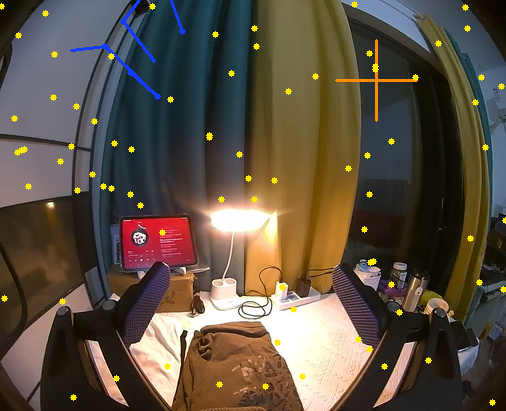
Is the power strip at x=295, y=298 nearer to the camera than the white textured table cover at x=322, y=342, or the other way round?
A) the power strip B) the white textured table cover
B) the white textured table cover
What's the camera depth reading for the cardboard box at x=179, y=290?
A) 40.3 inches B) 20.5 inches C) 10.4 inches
B) 20.5 inches
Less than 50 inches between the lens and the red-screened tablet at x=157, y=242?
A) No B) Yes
B) Yes
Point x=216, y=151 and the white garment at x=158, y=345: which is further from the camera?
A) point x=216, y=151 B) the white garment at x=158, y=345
A) point x=216, y=151
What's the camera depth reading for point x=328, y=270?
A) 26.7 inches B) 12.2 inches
A) 26.7 inches
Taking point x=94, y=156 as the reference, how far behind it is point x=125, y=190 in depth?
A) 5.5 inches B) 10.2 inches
A) 5.5 inches
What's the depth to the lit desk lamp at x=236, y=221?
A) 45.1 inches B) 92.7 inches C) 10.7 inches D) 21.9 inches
D) 21.9 inches
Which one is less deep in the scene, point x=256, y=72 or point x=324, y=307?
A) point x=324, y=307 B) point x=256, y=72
B) point x=256, y=72
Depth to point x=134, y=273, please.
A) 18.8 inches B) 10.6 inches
A) 18.8 inches
